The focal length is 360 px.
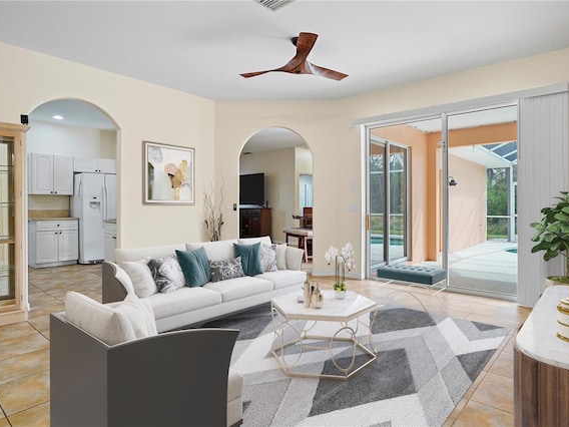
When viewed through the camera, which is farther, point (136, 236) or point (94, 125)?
point (94, 125)

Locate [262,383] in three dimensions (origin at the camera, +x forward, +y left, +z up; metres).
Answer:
(2.45, 0.14, -1.14)

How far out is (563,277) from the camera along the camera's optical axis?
12.3ft

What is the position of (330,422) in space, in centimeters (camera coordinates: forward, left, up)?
(200, -25, -115)

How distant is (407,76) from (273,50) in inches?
76.8

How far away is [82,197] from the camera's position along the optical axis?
7236 millimetres

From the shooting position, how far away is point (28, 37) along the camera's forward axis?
12.6 feet

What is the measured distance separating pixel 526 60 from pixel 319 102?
293 cm

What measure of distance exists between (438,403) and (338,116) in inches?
187

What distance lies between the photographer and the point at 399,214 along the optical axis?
6506 mm

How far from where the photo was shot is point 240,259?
4.13 metres

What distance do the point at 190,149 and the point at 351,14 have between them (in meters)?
3.34

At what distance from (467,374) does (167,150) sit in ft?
15.4

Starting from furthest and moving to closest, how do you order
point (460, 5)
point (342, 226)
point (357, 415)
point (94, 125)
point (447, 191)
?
point (94, 125)
point (342, 226)
point (447, 191)
point (460, 5)
point (357, 415)

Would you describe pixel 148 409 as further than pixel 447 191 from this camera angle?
No

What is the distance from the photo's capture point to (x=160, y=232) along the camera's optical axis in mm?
5445

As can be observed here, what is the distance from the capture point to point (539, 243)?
13.4 ft

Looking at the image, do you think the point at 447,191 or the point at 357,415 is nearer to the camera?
the point at 357,415

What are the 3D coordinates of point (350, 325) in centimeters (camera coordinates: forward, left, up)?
(358, -65, -111)

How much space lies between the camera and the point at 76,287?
5351 millimetres

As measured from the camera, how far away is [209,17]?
3.39 meters

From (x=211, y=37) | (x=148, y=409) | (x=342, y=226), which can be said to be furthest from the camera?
(x=342, y=226)

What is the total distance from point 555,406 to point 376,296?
11.0 feet
